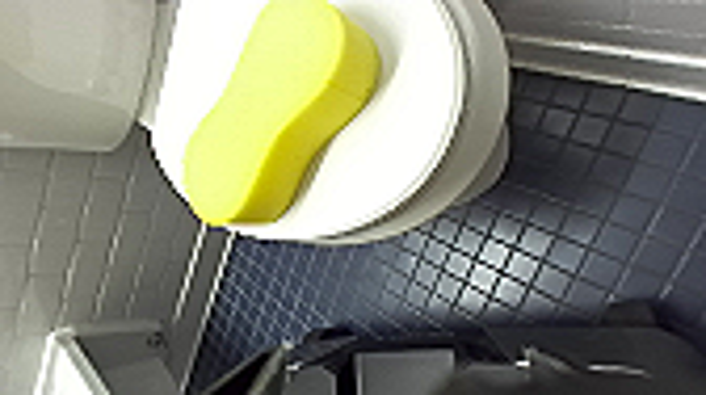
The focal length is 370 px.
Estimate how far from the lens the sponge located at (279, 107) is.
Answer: About 0.323 m.
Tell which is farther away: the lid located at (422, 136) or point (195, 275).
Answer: Point (195, 275).
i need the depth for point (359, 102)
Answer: About 0.324 m.
